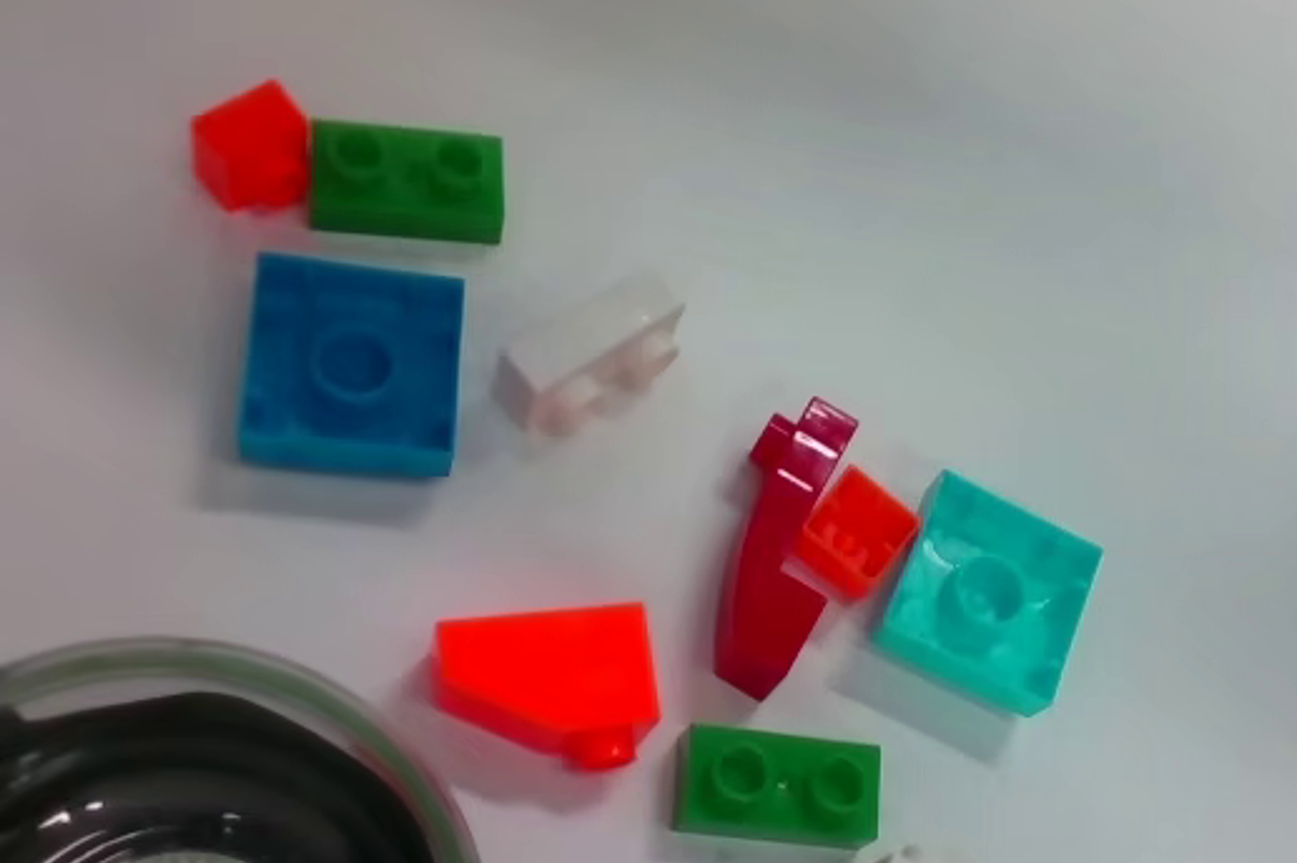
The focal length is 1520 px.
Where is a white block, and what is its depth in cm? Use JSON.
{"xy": [610, 344], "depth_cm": 25.1}
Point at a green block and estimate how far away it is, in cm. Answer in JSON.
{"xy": [410, 181], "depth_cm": 25.6}
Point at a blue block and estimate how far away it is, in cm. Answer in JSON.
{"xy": [354, 344], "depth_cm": 24.3}
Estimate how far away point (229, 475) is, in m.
0.241
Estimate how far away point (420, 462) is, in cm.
24.2
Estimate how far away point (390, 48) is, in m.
0.275
